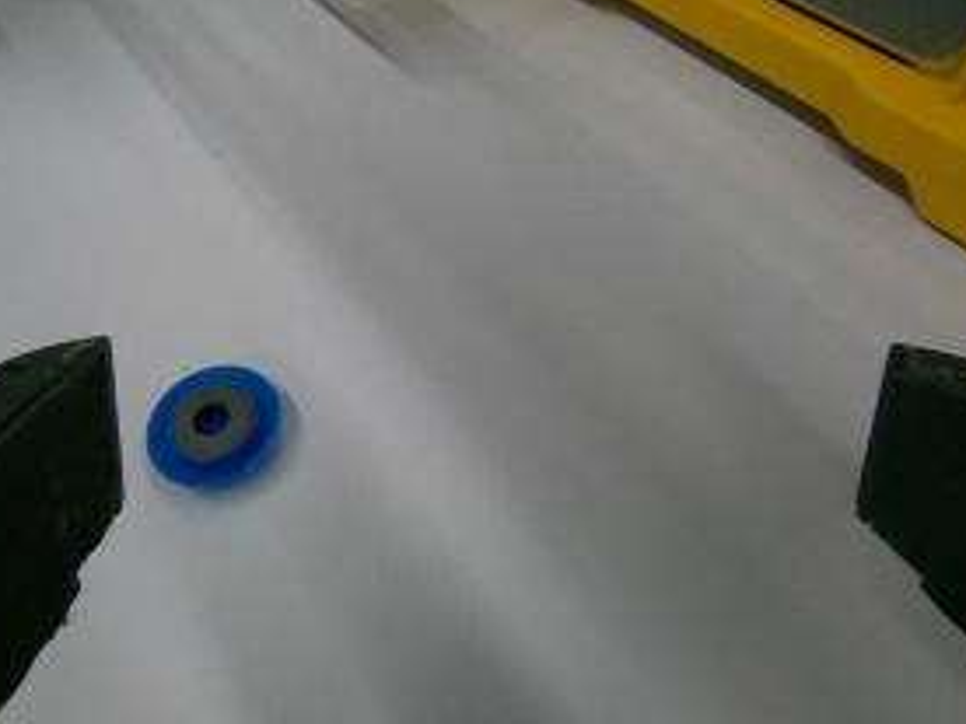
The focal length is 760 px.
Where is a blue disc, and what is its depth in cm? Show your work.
Pixel: (215, 417)
Edges: (148, 428), (278, 428)
Span in pixels = 278 − 148 = 130 px
Actual span ≈ 2.8 cm
Depth = focal length × actual span / span in pixels = 760 × 2.8 / 130 = 16.4 cm
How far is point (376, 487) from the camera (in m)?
0.156
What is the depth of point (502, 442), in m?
0.160
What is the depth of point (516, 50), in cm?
23.9
